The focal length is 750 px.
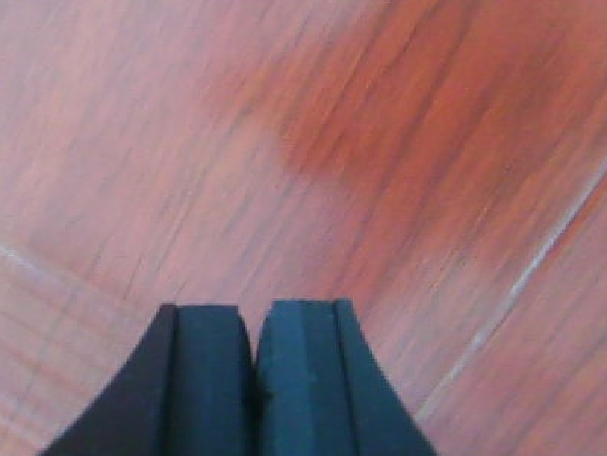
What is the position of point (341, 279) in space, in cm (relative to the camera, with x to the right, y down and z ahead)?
(1.0, 1.3, 19.6)

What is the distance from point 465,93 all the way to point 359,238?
0.044 metres

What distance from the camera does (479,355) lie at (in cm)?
19.9

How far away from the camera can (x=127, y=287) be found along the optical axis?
0.203m

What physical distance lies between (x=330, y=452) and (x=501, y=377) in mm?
129

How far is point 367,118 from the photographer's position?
18.0cm

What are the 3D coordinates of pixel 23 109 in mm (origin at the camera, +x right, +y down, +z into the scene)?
(-72, -30, 186)

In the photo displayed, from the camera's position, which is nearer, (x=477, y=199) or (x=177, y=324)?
(x=177, y=324)

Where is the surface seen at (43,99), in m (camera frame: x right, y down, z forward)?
(-0.066, -0.033, 0.185)

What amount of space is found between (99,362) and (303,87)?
98 millimetres

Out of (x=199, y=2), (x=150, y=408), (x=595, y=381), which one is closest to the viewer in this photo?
(x=150, y=408)

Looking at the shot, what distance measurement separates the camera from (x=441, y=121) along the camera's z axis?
17.8 cm

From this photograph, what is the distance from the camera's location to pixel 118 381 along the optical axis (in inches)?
3.59

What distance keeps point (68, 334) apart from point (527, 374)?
12.3 centimetres

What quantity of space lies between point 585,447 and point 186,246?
116 millimetres

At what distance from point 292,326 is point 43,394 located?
14.2 cm

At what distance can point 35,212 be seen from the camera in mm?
197

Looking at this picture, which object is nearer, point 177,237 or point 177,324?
point 177,324

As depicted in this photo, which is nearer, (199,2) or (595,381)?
(199,2)

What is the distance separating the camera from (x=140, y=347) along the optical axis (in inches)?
3.88

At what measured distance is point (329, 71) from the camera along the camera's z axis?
176mm

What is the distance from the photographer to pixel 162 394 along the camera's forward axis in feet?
0.287

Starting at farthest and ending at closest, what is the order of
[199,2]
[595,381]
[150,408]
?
[595,381] > [199,2] > [150,408]
